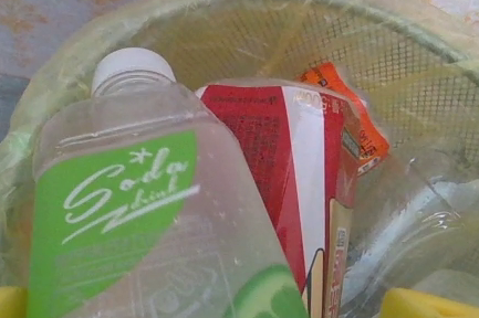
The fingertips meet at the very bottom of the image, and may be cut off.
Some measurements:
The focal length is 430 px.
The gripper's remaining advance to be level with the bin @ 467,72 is 13.2 centimeters.
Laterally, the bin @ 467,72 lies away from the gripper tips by 12.5 centimeters right.
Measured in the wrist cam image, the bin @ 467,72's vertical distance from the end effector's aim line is 1.4 centimeters up.
